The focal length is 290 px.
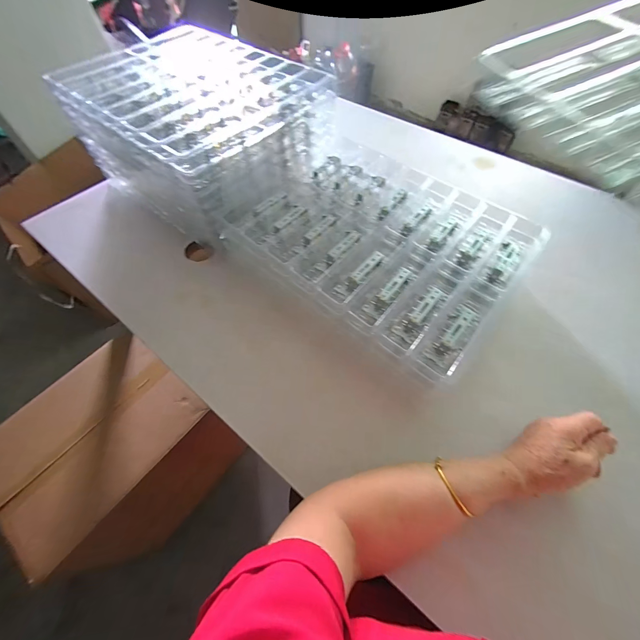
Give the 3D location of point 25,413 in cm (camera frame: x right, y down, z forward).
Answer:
(-70.6, 22.5, 70.0)

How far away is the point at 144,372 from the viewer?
2.416ft

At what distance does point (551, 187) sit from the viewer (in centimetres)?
63.5

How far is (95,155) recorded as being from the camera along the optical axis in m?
0.636

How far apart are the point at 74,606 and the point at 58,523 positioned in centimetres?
68.7

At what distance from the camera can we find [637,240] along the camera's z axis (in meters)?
0.534

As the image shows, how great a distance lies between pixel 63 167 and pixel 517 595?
1989mm

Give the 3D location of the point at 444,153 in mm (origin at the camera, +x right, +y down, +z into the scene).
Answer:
(327, -440, 769)

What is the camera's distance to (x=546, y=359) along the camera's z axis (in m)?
0.470

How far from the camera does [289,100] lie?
0.521 meters

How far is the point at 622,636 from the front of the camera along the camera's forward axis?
0.319 metres

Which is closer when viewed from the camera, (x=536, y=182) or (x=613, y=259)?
(x=613, y=259)

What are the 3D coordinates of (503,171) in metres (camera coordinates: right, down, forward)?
(0.447, -0.364, 0.713)

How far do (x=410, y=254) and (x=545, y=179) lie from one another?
0.445 m

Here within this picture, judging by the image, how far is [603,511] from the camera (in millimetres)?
361

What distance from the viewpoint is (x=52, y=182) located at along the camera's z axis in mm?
1290

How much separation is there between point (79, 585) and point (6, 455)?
24.65 inches

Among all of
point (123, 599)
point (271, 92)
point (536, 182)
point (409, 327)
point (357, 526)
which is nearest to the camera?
point (357, 526)

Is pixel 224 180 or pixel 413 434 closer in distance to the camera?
pixel 413 434

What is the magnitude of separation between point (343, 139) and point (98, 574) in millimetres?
1490

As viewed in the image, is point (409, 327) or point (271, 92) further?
point (271, 92)

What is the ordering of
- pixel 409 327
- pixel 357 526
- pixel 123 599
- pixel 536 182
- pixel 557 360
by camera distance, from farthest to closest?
1. pixel 123 599
2. pixel 536 182
3. pixel 557 360
4. pixel 409 327
5. pixel 357 526

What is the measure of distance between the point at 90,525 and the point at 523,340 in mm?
898
